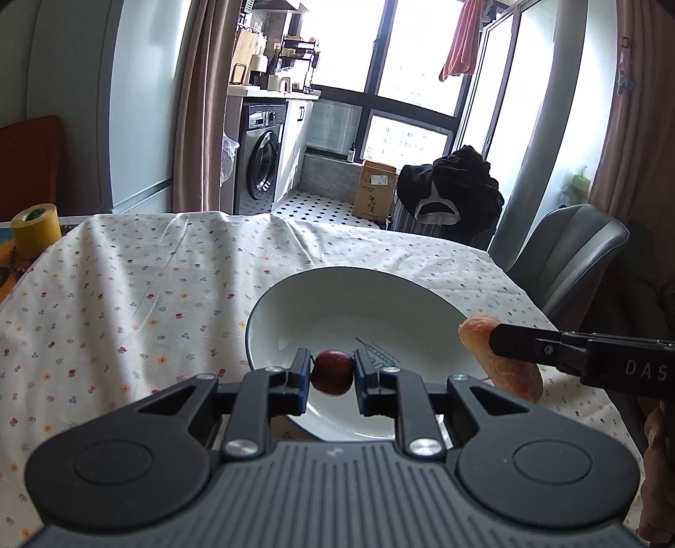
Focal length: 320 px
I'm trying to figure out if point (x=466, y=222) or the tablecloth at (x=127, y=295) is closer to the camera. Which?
the tablecloth at (x=127, y=295)
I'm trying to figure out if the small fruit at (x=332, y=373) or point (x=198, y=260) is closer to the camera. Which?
the small fruit at (x=332, y=373)
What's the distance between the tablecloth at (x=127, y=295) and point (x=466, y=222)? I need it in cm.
approx. 115.0 centimeters
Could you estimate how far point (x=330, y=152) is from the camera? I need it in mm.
approx. 2726 millimeters
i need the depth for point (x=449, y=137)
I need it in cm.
approx. 239.9 centimeters
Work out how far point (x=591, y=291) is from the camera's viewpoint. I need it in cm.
approx. 93.2 centimeters
